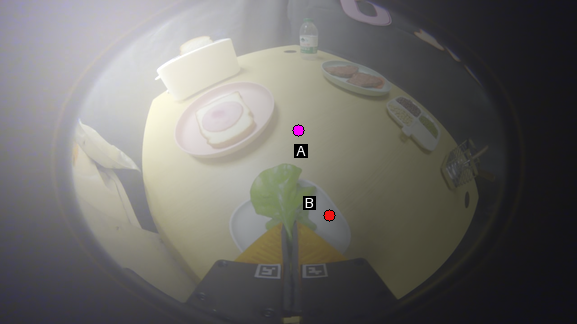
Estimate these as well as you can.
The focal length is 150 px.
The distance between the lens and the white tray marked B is 182 mm.
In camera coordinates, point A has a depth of 247 mm.
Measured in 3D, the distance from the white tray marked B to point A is 166 mm.
